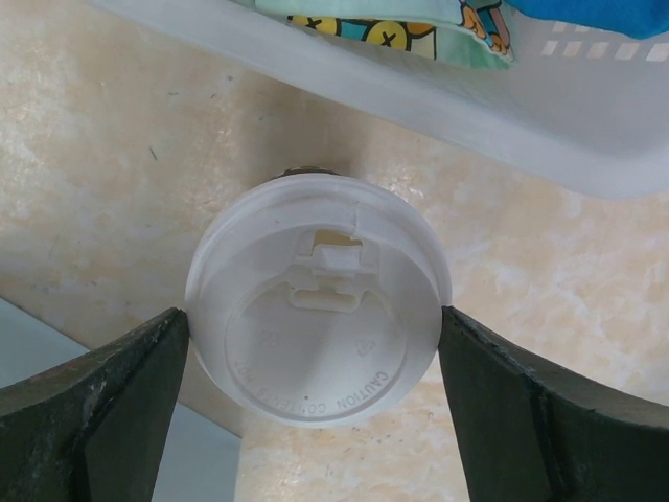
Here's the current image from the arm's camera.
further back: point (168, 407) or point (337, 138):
point (337, 138)
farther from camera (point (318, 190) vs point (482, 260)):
point (482, 260)
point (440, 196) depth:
25.3 centimeters
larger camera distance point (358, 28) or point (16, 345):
point (16, 345)
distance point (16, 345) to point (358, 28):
24.4 centimeters
